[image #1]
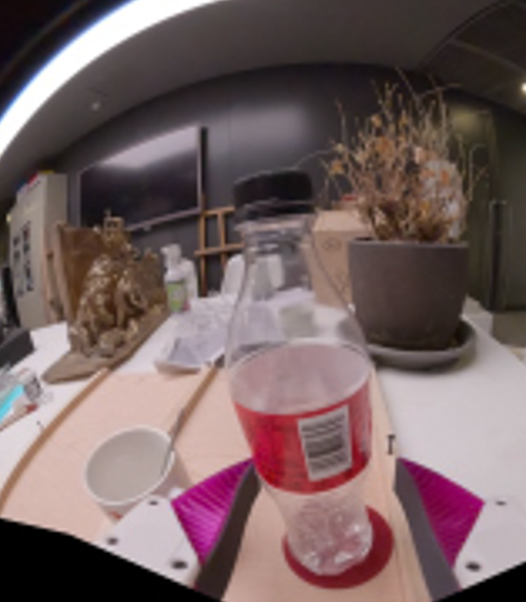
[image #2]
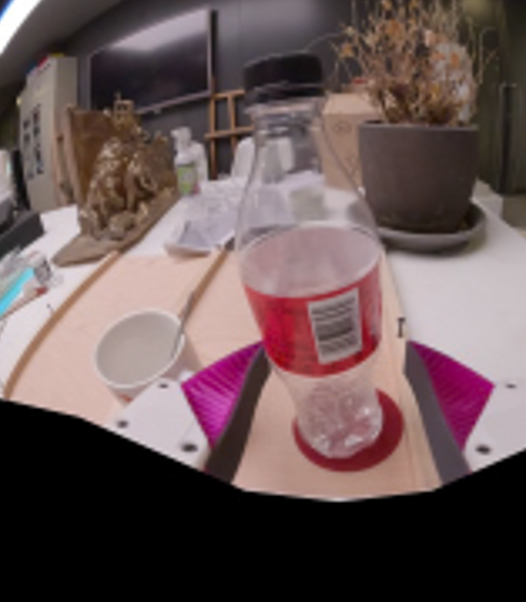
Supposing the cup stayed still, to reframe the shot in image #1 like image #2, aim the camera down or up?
down
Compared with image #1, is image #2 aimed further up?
no
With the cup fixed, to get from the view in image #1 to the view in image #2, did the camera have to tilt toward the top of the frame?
no
